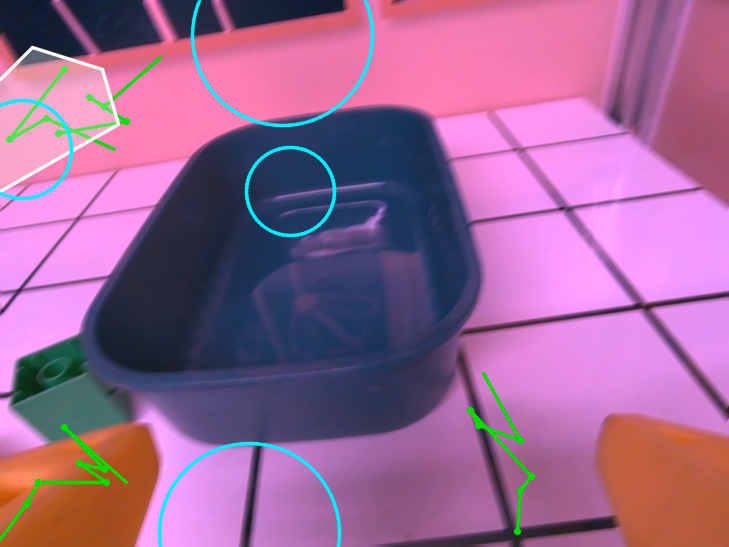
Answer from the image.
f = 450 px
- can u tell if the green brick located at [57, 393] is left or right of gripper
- Left, judging by the image.
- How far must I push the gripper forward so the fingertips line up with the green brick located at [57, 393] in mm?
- 79 mm from the fingertips.
